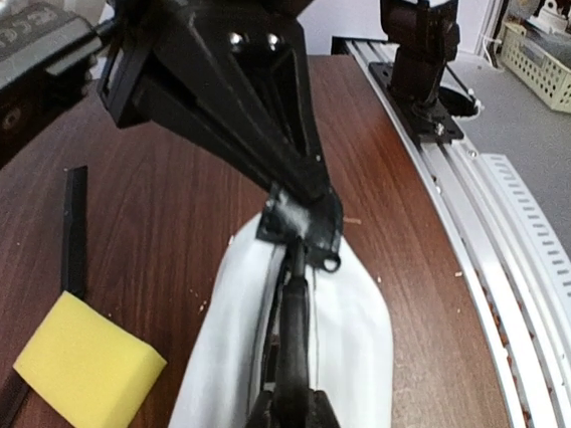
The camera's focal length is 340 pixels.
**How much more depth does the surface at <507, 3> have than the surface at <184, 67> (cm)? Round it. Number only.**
36

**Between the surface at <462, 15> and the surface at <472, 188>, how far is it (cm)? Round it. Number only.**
43

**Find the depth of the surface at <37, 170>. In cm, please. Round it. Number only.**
34

